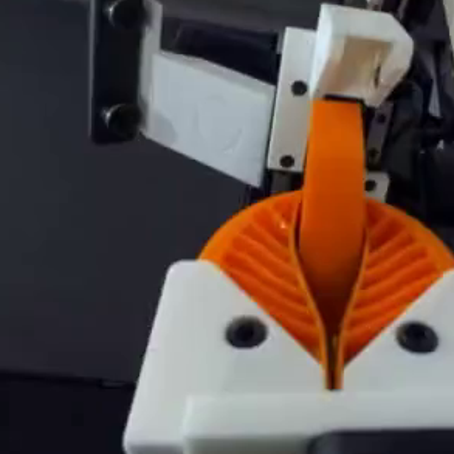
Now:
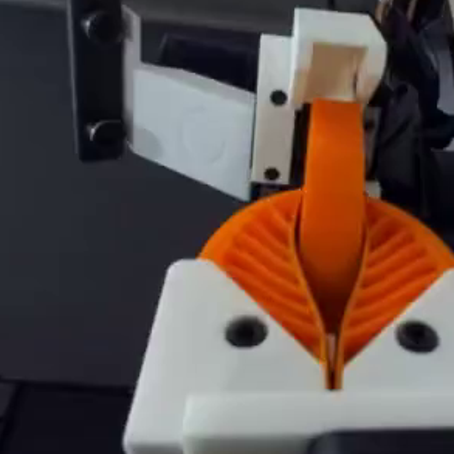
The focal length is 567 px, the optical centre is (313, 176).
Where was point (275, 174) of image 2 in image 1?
[290, 161]
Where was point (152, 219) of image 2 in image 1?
[132, 211]
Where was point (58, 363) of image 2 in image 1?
[30, 352]
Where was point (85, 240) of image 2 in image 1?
[63, 230]
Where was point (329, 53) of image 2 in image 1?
[355, 47]
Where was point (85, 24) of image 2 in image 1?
[109, 10]
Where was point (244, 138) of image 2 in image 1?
[261, 126]
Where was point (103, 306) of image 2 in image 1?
[78, 296]
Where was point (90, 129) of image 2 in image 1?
[105, 113]
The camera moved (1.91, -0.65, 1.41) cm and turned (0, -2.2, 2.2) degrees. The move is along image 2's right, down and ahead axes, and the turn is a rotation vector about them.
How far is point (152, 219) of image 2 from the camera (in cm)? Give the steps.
In image 1: (132, 211)
Lens distortion: small
Corrected for the turn = (132, 211) rotated by (0, 2.2, -2.2) degrees = (157, 217)
Shift in x = 157 − 152 = 5 px, too small to triangulate
Depth ≈ 272.5 cm
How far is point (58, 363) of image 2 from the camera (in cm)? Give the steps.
In image 1: (30, 352)
Lens distortion: small
Corrected for the turn = (30, 352) rotated by (0, 2.2, -2.2) degrees = (63, 359)
Shift in x = 63 − 58 = 5 px, too small to triangulate
Depth ≈ 216.7 cm
